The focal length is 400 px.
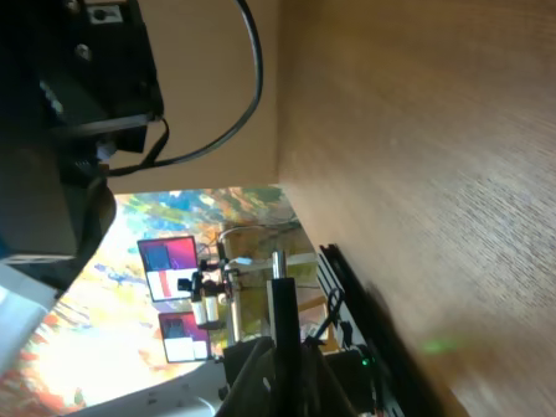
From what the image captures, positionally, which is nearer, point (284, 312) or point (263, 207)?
point (284, 312)

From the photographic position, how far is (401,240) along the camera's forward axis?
0.371 meters

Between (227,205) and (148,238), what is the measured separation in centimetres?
52.9

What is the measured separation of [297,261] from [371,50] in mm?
2263

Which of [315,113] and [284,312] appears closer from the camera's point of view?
[284,312]

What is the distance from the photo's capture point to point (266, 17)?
736 millimetres

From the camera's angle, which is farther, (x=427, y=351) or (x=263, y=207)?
(x=263, y=207)

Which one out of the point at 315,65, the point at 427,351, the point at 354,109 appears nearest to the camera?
the point at 427,351

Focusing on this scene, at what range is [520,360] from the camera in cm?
24.0

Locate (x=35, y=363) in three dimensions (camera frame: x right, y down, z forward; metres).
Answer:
(-1.753, 1.120, 2.954)

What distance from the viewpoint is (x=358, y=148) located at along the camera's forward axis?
446 millimetres

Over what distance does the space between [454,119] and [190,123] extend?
0.610 metres

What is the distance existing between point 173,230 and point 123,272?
46.8 cm

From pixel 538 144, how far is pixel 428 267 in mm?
145

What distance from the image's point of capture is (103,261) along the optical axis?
8.838 feet

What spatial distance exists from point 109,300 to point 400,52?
9.489 feet

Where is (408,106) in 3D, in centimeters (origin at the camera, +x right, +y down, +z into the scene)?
(11.1, -8.7, 33.7)

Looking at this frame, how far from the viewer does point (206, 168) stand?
84.7 cm

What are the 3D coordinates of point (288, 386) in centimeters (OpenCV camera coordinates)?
(0.2, 3.4, 7.7)

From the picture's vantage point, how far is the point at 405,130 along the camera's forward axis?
0.348 meters

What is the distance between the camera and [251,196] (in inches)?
103.74

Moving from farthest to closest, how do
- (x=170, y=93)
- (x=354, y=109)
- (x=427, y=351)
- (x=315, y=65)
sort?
(x=170, y=93)
(x=315, y=65)
(x=354, y=109)
(x=427, y=351)

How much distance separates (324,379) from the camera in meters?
0.071
